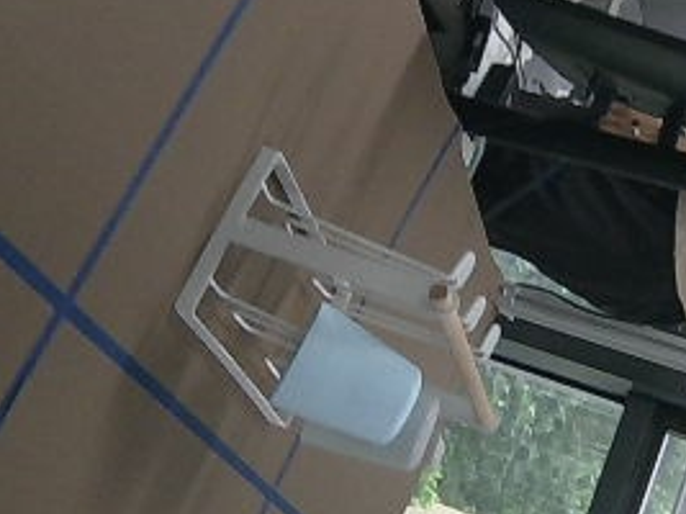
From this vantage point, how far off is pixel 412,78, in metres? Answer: 1.059
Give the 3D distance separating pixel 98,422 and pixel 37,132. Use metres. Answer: 0.215
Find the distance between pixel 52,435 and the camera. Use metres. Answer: 0.737
